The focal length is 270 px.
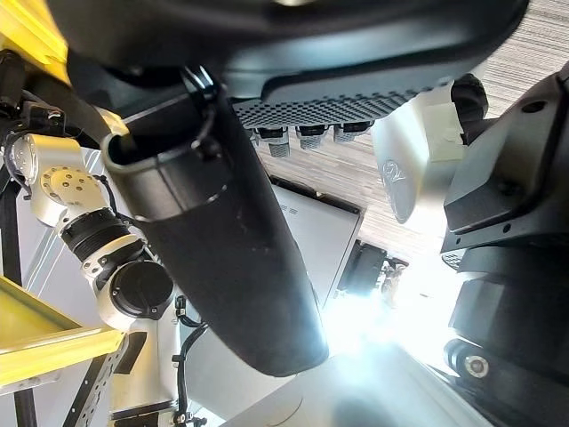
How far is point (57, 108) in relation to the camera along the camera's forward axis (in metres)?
0.36

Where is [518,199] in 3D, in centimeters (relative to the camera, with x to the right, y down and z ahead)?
(8.2, -0.7, 9.7)

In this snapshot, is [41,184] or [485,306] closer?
[485,306]

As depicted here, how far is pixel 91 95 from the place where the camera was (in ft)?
0.19

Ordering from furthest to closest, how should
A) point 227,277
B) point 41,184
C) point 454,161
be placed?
point 41,184
point 454,161
point 227,277

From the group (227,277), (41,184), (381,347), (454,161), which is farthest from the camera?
(41,184)

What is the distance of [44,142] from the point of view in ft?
1.08

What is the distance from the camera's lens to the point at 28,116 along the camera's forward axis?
34.5 cm

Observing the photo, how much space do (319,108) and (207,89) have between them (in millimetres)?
30

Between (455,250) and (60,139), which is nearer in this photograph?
(455,250)

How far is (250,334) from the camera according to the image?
10.1 centimetres

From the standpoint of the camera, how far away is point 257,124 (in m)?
0.08

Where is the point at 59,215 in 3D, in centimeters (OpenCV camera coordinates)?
(-26.8, -0.5, 31.5)

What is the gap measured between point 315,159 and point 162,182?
1.34m

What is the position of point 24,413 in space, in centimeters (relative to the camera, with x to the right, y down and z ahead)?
(-48.8, 35.8, 48.2)

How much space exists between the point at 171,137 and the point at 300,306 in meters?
0.07

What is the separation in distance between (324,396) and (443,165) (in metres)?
0.19

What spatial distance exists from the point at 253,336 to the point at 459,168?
0.416 feet

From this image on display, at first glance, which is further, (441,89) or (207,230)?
(441,89)

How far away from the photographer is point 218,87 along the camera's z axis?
57 mm

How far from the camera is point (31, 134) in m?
0.33

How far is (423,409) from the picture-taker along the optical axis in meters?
0.09

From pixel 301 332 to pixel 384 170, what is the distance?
0.648 ft
